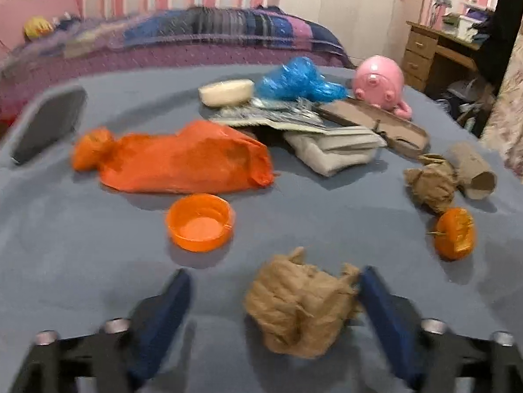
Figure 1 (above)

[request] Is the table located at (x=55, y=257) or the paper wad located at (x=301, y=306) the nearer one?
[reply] the paper wad
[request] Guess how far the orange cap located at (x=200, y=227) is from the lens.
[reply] 16.5 cm
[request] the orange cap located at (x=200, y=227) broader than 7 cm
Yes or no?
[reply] no
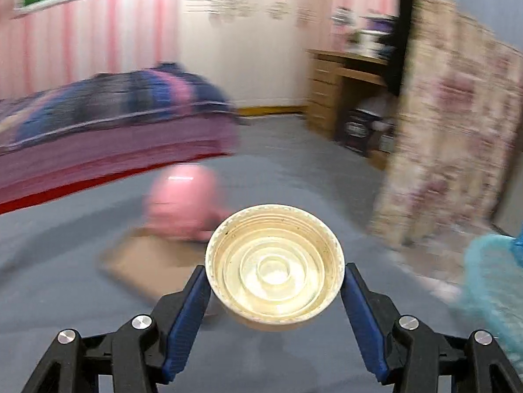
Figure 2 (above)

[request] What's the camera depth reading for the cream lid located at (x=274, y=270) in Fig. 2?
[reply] 11.3 cm
